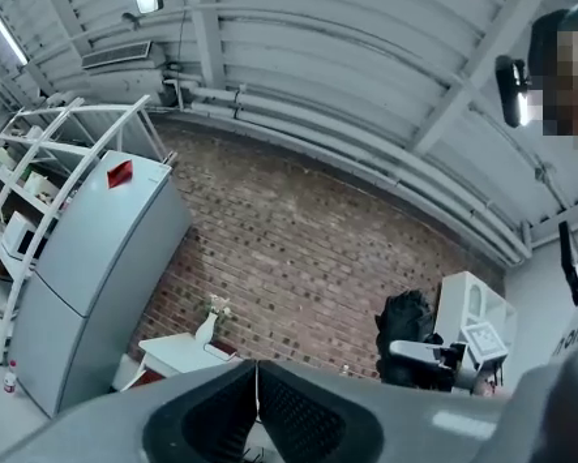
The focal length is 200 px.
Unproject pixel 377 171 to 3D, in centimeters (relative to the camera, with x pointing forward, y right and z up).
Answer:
(178.9, 81.4, 55.6)

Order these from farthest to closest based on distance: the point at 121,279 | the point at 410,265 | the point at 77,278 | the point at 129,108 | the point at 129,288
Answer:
1. the point at 410,265
2. the point at 129,108
3. the point at 129,288
4. the point at 121,279
5. the point at 77,278

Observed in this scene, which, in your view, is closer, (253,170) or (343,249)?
(343,249)

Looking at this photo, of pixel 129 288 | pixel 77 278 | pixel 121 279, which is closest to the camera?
pixel 77 278

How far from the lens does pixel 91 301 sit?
583 millimetres

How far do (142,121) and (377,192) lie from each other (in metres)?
2.142

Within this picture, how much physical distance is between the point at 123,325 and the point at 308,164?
1.970 metres

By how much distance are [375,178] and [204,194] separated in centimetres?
159.7

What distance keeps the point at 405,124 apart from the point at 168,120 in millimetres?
2446

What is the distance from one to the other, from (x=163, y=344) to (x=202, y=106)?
6.593ft

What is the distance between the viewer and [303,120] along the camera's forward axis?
166.5 cm

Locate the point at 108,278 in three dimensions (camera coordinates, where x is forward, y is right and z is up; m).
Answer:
(0.676, -0.829, -0.197)

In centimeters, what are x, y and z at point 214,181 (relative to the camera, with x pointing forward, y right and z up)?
(164.6, -63.2, 44.6)

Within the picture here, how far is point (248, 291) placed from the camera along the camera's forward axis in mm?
1318

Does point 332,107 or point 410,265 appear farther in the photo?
point 332,107

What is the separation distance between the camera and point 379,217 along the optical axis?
1793 millimetres

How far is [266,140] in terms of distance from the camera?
76.81 inches

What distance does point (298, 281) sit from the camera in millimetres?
1415

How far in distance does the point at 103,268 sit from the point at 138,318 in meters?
0.611

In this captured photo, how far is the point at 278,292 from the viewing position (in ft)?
4.443

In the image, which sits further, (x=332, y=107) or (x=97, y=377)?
(x=332, y=107)

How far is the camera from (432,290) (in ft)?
5.267

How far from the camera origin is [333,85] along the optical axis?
162.7cm
